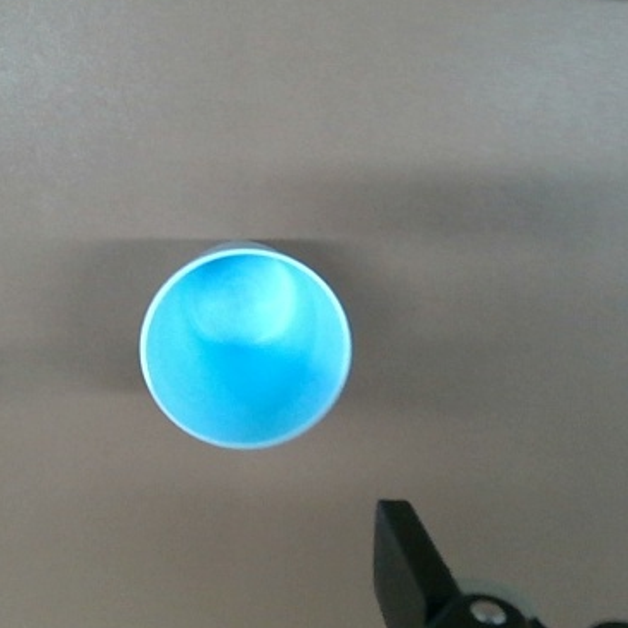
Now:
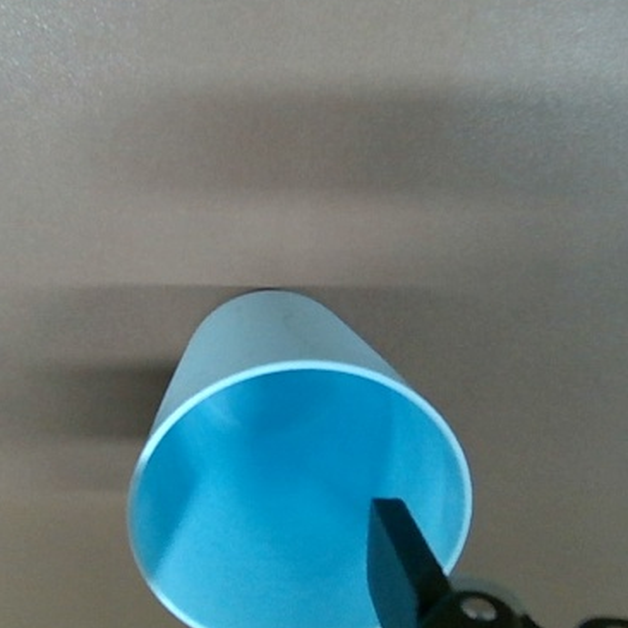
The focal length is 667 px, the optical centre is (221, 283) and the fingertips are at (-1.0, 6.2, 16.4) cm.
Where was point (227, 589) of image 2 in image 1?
[211, 413]
